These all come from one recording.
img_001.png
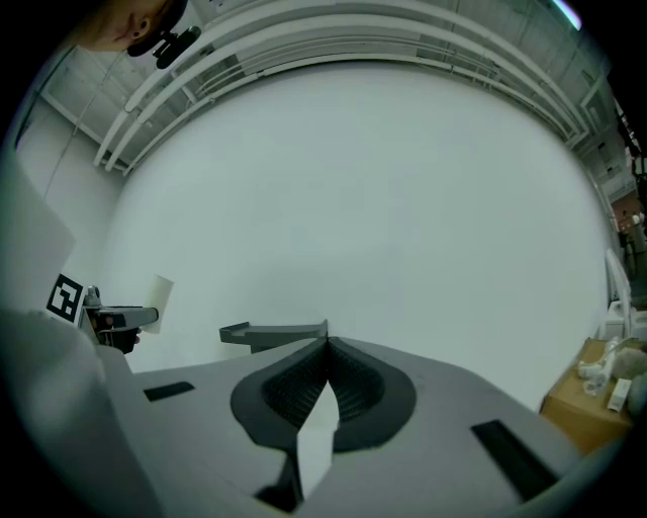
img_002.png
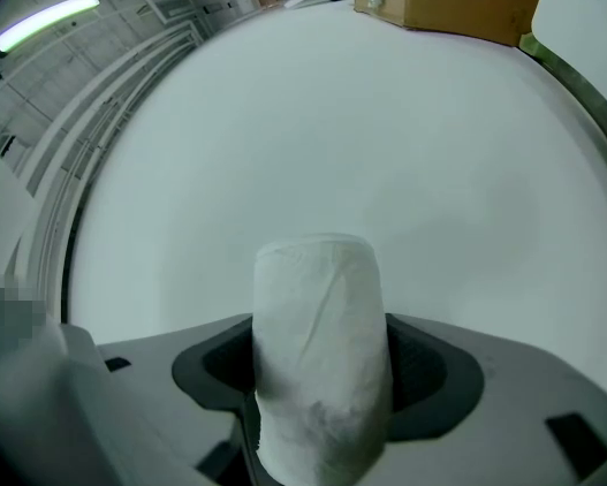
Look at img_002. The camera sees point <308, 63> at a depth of 31.8 cm.
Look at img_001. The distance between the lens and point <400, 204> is 31.8 cm.
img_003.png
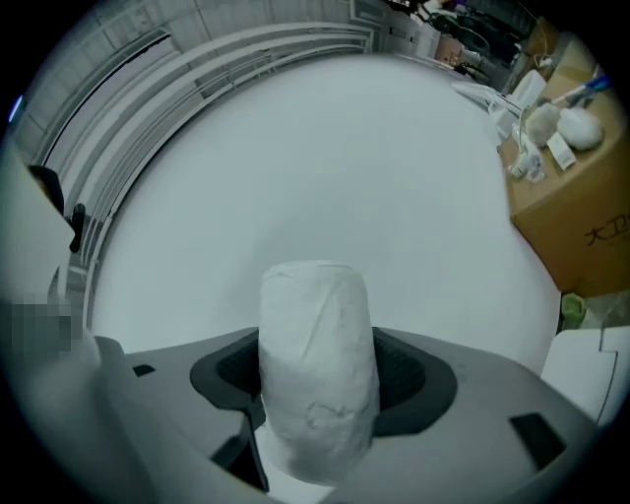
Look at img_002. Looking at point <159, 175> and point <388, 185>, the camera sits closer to point <388, 185>.
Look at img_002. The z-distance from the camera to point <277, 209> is 21.4 cm.
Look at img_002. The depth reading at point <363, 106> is 22.6 cm.
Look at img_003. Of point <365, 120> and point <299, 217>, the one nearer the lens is point <299, 217>.
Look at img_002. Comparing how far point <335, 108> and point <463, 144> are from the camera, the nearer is point <463, 144>.
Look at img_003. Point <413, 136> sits 45.2 cm from the camera.
